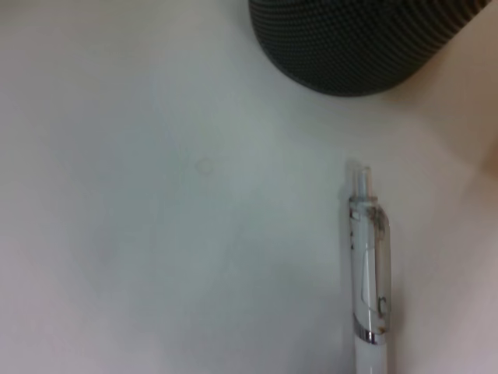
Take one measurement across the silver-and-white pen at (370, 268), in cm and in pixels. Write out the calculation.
Real size ≈ 1.5 cm
Edge pixels: (351, 269), (390, 268)
Size in the image = sqrt((390 - 351)^2 + (269 - 268)^2) = 39 px
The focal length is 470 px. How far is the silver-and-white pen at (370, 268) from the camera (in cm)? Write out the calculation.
Distance from the camera = focal length * real size / size in the image = 470 * 1.5 / 39 = 18.1 cm
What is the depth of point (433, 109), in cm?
18.4
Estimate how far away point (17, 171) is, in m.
0.190
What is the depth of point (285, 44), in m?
0.159
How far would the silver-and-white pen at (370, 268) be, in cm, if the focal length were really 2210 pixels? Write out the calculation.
Distance from the camera = focal length * real size / size in the image = 2210 * 1.5 / 39 = 85.0 cm
